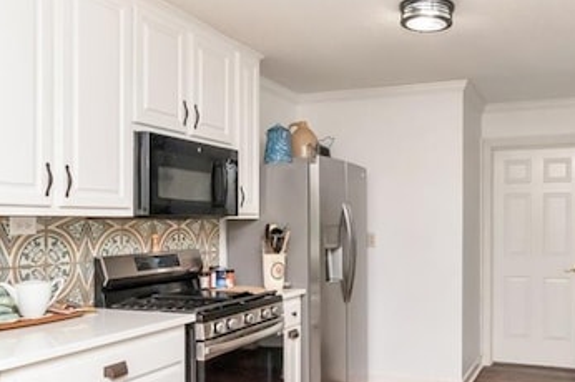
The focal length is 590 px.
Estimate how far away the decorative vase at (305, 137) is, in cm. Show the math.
Opposite edges: (303, 121), (303, 158)
Physical span ≈ 24.9 cm
Apparent span = 158 − 121 = 37 px
Depth = focal length × physical span ÷ apparent span = 590 × 24.9 ÷ 37 = 397.1 cm
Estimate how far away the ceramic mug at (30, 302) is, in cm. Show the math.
Opposite edges: (1, 283), (58, 283)
Physical span ≈ 22.2 cm
Apparent span = 58 − 1 = 57 px
Depth = focal length × physical span ÷ apparent span = 590 × 22.2 ÷ 57 = 229.8 cm
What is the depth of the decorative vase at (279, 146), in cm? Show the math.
Opposite edges: (278, 124), (278, 162)
Physical span ≈ 24.9 cm
Apparent span = 162 − 124 = 38 px
Depth = focal length × physical span ÷ apparent span = 590 × 24.9 ÷ 38 = 386.6 cm
